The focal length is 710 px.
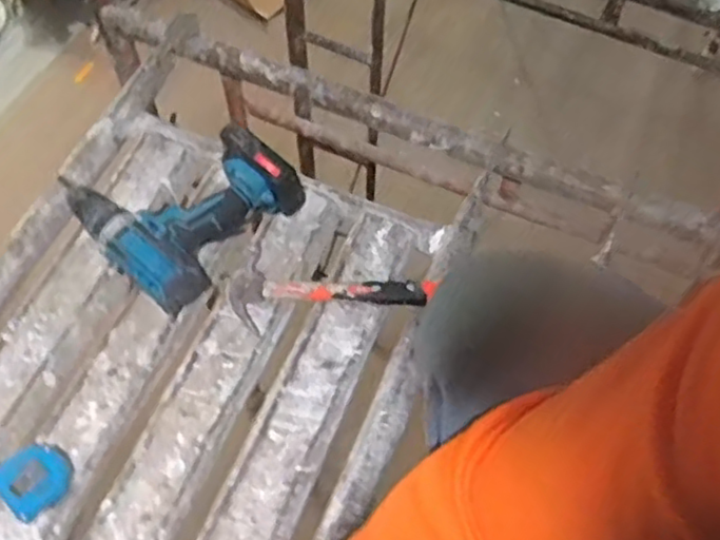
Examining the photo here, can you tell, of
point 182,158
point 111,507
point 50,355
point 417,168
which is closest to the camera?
point 111,507

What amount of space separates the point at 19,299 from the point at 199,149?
268 mm

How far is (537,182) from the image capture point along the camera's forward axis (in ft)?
2.972

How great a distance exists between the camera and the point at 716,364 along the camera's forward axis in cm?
20.9

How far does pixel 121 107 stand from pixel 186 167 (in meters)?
0.120

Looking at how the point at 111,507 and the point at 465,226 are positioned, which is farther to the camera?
the point at 465,226

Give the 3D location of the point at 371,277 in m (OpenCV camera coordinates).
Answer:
(0.013, 0.009, 0.820)

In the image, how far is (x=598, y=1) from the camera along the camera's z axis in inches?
44.53

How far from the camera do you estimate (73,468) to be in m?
0.718

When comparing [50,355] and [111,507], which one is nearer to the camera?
[111,507]

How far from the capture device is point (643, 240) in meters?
0.888

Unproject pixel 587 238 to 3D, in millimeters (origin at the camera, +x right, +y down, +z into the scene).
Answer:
(309, -42, 955)

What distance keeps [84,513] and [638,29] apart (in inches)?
41.19

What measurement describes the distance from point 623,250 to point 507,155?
19.7 cm

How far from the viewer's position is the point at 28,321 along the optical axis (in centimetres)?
79.7

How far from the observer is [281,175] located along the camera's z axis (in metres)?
0.792

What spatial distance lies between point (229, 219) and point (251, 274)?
6.8cm

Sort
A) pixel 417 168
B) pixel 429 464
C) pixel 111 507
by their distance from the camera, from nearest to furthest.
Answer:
1. pixel 429 464
2. pixel 111 507
3. pixel 417 168

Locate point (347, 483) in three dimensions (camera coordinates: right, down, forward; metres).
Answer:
(-0.012, 0.212, 0.709)

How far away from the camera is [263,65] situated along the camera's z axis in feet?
3.149

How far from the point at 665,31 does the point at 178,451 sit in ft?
3.112

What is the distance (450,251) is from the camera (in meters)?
0.829
